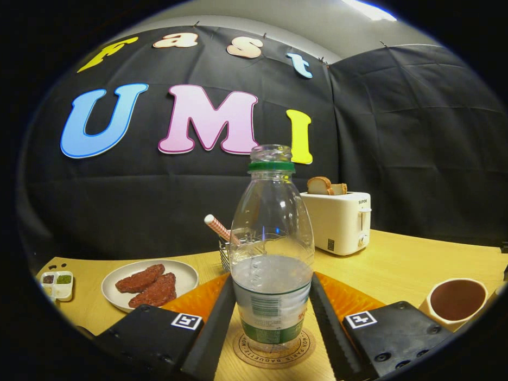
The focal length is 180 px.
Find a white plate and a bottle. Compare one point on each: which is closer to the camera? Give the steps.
White plate: at (177, 267), depth ≈ 30.6 cm
Bottle: at (272, 237), depth ≈ 10.3 cm
Depths: 10.3 < 30.6
Closer: bottle
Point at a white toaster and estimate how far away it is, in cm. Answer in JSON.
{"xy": [339, 212], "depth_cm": 37.5}
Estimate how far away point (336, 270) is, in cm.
31.2
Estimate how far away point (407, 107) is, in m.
0.652
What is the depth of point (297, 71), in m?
0.751
